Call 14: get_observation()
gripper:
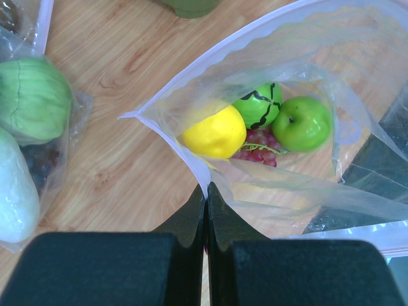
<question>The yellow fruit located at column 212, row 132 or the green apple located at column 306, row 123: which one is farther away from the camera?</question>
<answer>The green apple.</answer>
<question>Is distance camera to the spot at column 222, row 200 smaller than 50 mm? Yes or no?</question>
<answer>No.</answer>
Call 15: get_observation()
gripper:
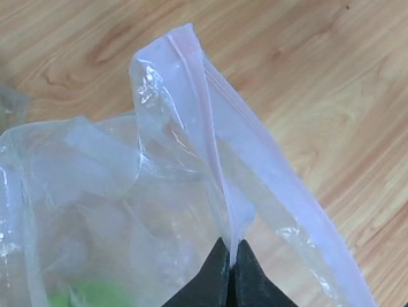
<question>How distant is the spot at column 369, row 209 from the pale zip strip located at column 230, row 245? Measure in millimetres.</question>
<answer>323 mm.</answer>
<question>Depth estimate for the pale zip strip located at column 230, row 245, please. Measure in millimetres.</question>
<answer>132 mm.</answer>
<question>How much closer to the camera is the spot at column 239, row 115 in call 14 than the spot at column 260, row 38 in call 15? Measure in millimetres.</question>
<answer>146 mm.</answer>
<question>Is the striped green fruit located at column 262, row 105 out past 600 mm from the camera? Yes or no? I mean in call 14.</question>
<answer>No.</answer>
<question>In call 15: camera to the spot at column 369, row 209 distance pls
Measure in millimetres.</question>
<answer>416 mm.</answer>
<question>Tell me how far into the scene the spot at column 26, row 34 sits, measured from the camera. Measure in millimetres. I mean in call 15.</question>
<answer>404 mm.</answer>
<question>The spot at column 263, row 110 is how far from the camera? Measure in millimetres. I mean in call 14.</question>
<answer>312 mm.</answer>
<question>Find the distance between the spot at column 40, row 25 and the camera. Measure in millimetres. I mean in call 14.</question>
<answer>335 mm.</answer>
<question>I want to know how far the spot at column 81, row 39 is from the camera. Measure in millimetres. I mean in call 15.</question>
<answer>410 mm.</answer>
